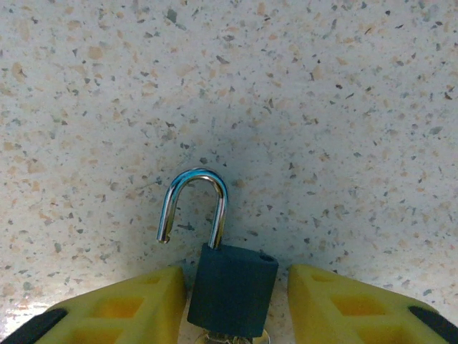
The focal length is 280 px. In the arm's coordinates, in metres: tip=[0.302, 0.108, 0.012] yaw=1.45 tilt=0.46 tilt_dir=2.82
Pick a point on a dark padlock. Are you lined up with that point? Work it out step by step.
Dark padlock: pixel (230, 276)
Going straight down, the gripper lands at: (234, 279)
Gap right in the image ≈ -0.001 m
Gap up in the image ≈ 0.004 m
Image right, in the arm's axes = (cos(yaw), sin(yaw)) = (cos(1.45), sin(1.45)) = (0.121, 0.993)
Image up, in the arm's axes = (-sin(yaw), cos(yaw)) = (-0.993, 0.121)
Move = gap right × image right + gap up × image up = -0.001 × (0.121, 0.993) + 0.004 × (-0.993, 0.121) = (-0.004, -0.001) m
Target = tip + move = (0.302, 0.108) + (-0.004, -0.001) = (0.298, 0.107) m
Length of the move = √((-0.004)² + (-0.001)²) = 0.004 m
Lined up (within 0.02 m)? 0.004 < 0.02, so yes
